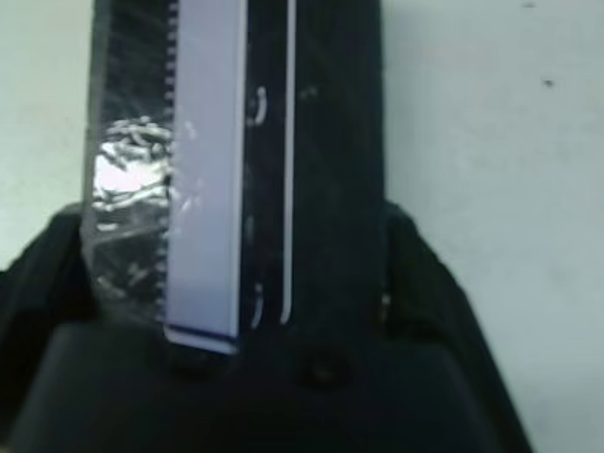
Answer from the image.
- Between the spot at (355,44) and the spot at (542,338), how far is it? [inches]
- ~4.4 in
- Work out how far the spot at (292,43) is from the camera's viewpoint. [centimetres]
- ~8.7 cm
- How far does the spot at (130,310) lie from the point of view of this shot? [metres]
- ~0.076 m
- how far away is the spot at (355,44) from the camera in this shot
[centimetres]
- ~8.9 cm
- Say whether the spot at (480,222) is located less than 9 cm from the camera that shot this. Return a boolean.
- False
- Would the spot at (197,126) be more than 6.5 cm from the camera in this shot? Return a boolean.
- True
